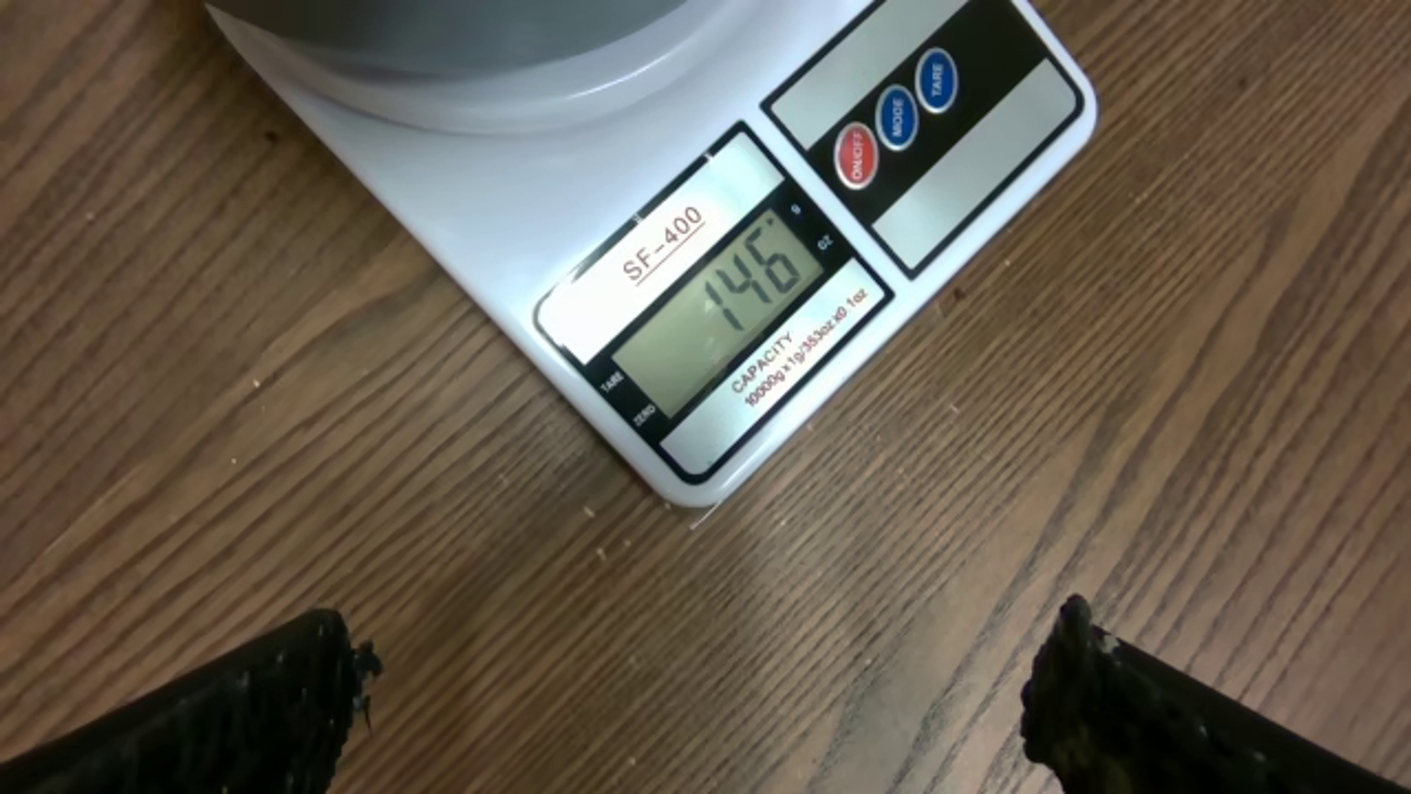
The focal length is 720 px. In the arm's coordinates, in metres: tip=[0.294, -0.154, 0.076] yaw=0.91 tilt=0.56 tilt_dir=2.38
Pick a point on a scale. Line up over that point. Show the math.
Scale: pixel (702, 197)
Where the gripper would land: (684, 566)
Gap right in the image: about 0.002 m
Gap up in the image: about 0.087 m
Image right, in the arm's axes = (cos(yaw), sin(yaw)) = (cos(0.91), sin(0.91)) = (0.614, 0.790)
Image up, in the arm's axes = (-sin(yaw), cos(yaw)) = (-0.790, 0.614)
Move = gap right * image right + gap up * image up = 0.002 * (0.614, 0.790) + 0.087 * (-0.790, 0.614) = (-0.068, 0.055) m
Target = tip + move = (0.294, -0.154) + (-0.068, 0.055) = (0.226, -0.099) m
Length of the move = sqrt((-0.068)^2 + 0.055^2) = 0.087 m
Lined up to begin with (within 0.02 m)? 0.087 >= 0.02, so no
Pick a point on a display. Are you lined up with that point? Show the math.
Display: pixel (752, 283)
Where the gripper would land: (684, 566)
Gap right in the image: about 0.014 m
Gap up in the image: about 0.068 m
Image right, in the arm's axes = (cos(yaw), sin(yaw)) = (cos(0.91), sin(0.91)) = (0.614, 0.790)
Image up, in the arm's axes = (-sin(yaw), cos(yaw)) = (-0.790, 0.614)
Move = gap right * image right + gap up * image up = 0.014 * (0.614, 0.790) + 0.068 * (-0.790, 0.614) = (-0.045, 0.053) m
Target = tip + move = (0.294, -0.154) + (-0.045, 0.053) = (0.249, -0.101) m
Length of the move = sqrt((-0.045)^2 + 0.053^2) = 0.070 m
Lined up (within 0.02 m)? 0.070 >= 0.02, so no
